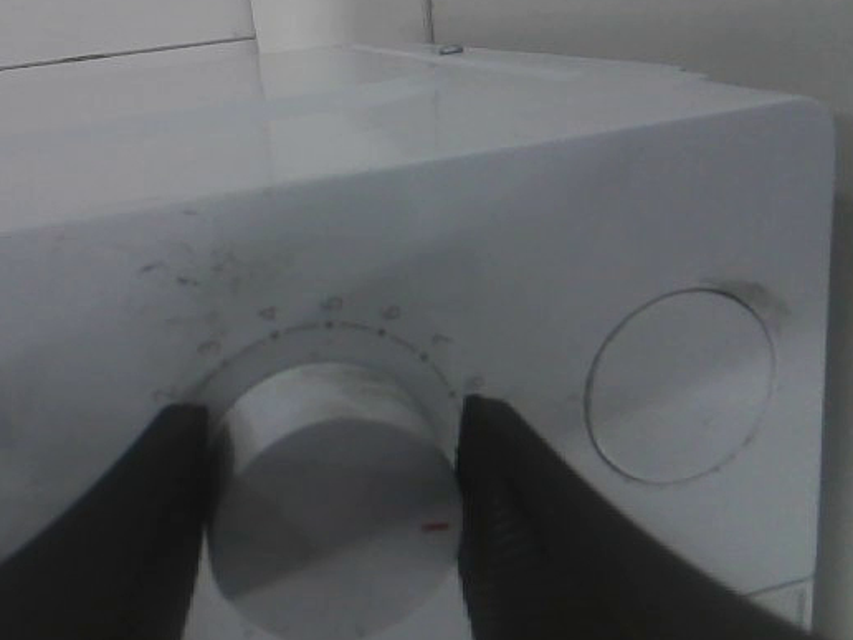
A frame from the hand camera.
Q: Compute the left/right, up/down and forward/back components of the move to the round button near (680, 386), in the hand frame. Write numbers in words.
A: right: six centimetres, then up: zero centimetres, then forward: two centimetres
